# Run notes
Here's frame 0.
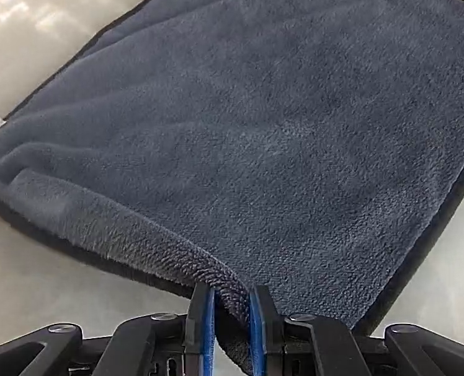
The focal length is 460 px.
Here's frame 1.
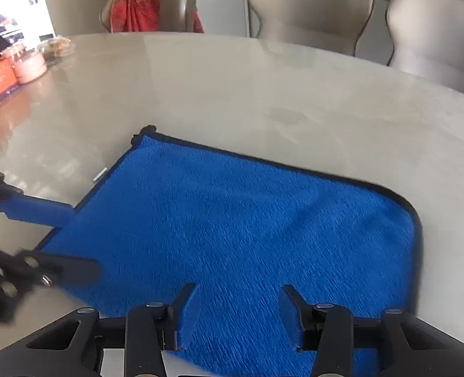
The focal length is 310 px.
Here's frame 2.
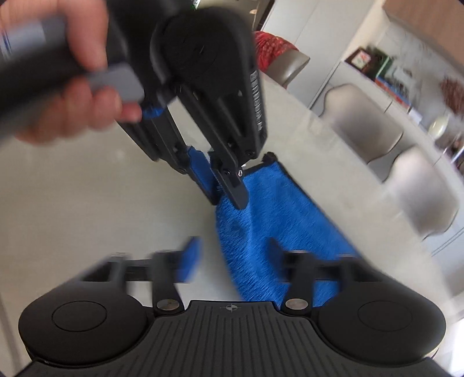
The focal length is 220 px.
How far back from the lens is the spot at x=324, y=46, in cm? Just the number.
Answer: 109.8
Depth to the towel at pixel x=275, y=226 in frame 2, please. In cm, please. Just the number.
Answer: 22.6
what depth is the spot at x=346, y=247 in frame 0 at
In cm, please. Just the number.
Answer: 21.6
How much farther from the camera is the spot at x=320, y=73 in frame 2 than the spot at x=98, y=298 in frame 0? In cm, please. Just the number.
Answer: 95.0
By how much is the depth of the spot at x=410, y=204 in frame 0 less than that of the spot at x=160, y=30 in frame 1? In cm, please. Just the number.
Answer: 84.3
